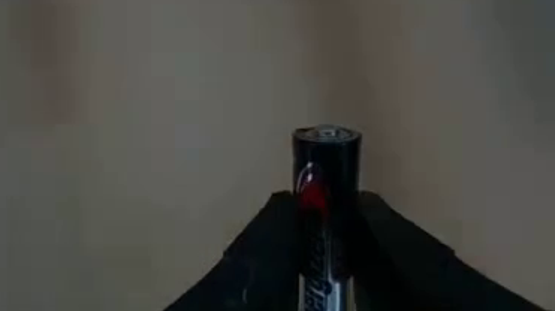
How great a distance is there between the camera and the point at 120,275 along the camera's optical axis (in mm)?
212

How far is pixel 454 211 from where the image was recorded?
0.228 m

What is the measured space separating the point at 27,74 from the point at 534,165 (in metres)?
0.241

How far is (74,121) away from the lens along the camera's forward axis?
216mm

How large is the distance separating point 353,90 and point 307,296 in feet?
0.502

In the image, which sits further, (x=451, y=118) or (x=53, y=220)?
(x=451, y=118)

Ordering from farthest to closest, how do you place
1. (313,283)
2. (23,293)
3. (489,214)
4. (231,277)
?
(489,214), (23,293), (313,283), (231,277)

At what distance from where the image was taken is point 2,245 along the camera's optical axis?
8.22 inches

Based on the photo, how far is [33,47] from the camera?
21.7 cm

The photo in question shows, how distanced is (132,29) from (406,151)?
14.0 centimetres

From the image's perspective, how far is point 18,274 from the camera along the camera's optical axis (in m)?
0.208

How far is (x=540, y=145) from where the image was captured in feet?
0.771

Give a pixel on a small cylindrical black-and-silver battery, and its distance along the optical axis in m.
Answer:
(325, 235), 0.091 m

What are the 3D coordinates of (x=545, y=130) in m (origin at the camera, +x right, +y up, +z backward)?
(0.131, 0.012, -0.236)

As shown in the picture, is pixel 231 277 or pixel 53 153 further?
pixel 53 153

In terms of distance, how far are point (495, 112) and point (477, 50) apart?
0.106 feet

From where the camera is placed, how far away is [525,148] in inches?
9.22

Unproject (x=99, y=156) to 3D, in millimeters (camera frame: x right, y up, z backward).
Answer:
(-79, 0, -216)
